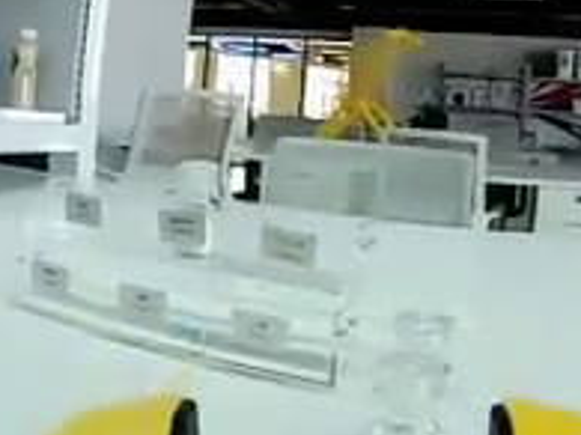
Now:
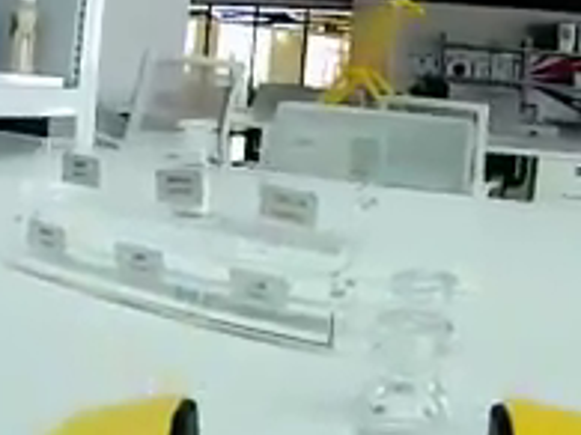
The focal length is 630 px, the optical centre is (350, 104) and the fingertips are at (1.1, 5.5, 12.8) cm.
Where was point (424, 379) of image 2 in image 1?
[423, 421]
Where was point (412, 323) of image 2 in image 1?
[413, 366]
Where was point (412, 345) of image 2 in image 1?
[412, 388]
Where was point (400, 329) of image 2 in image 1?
[401, 372]
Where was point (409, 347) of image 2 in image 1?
[410, 389]
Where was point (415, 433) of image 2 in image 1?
out of view
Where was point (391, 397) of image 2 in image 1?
out of view
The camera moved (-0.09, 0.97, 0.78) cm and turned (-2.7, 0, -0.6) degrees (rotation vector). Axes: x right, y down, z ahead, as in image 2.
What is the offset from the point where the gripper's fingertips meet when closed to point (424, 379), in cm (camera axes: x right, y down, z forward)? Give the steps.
In image 1: (423, 421)
Lens distortion: too large to triangulate
Estimated depth ≈ 28.4 cm
Right of the camera ≈ 3.6 cm
Down from the camera ≈ 13.4 cm
Offset = (right, down, depth) - fingertips = (3.6, 13.4, 28.4) - (1.1, 5.5, 12.8) = (2.5, 7.9, 15.6) cm
Would closing now pinch that exact spot? no
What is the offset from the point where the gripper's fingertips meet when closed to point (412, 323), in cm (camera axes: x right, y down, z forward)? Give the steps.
In image 1: (413, 366)
Lens distortion: too large to triangulate
Estimated depth ≈ 29.0 cm
Right of the camera ≈ 3.0 cm
Down from the camera ≈ 10.6 cm
Offset = (right, down, depth) - fingertips = (3.0, 10.6, 29.0) - (1.1, 5.5, 12.8) = (1.9, 5.1, 16.2) cm
Would closing now pinch that exact spot? no
